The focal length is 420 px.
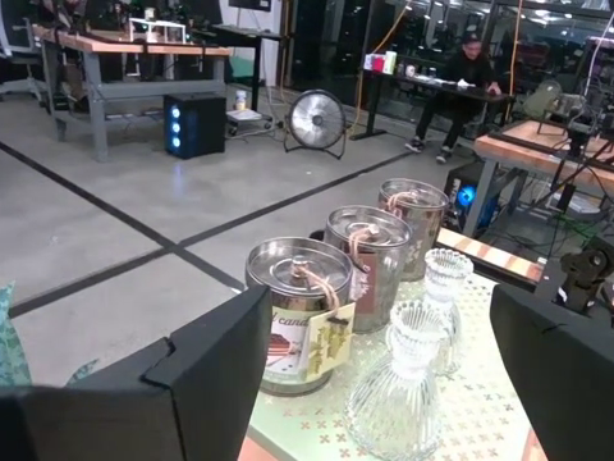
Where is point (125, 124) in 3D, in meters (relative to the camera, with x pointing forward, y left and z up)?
(3.722, 1.545, 0.909)

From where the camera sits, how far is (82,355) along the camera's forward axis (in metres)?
1.636

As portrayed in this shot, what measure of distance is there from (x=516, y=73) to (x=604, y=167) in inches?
109.52

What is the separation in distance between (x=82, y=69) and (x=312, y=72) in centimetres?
258.4

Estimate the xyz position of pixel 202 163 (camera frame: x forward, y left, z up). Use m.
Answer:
(3.675, 0.886, 0.579)

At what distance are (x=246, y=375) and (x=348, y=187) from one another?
3425mm

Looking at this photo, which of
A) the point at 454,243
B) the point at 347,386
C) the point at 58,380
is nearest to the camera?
the point at 347,386

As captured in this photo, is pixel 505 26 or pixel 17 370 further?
pixel 505 26

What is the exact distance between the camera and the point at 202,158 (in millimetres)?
3771

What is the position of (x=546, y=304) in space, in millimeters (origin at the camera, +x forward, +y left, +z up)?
(87, -54, -16)

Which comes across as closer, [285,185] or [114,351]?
[114,351]

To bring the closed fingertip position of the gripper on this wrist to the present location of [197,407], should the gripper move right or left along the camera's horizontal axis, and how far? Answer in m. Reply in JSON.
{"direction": "left", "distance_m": 0.038}

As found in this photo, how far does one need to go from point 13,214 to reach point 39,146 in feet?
4.069

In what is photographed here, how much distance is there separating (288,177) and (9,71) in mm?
3169

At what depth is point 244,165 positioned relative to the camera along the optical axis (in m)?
3.723

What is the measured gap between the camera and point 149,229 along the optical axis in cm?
255.8

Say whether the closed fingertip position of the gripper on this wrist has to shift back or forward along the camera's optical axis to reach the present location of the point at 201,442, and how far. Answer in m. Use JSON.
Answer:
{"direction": "back", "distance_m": 0.039}

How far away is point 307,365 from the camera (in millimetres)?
263

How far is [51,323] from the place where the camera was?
1.772 m

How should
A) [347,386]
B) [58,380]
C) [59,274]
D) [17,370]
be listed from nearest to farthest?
[17,370]
[347,386]
[58,380]
[59,274]

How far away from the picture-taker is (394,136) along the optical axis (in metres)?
5.047

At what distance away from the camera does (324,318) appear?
24.9cm

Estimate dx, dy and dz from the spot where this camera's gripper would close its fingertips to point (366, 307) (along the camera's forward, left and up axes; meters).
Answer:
(0.232, -0.029, -0.044)

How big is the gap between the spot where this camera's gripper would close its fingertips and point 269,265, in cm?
17.6

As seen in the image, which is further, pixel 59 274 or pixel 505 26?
pixel 505 26

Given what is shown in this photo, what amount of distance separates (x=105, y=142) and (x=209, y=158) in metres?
0.810

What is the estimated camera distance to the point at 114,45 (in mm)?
3084
